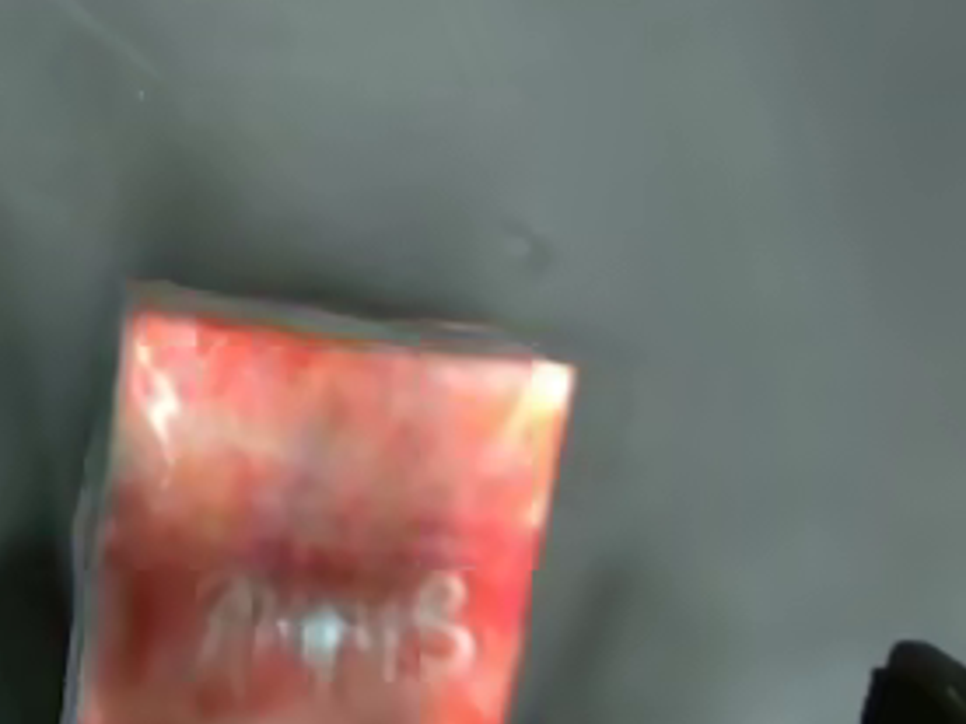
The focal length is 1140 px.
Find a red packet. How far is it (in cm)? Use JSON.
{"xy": [299, 620], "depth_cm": 11.5}
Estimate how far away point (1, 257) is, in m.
0.14
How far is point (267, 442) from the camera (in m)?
0.11
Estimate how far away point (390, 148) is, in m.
0.15
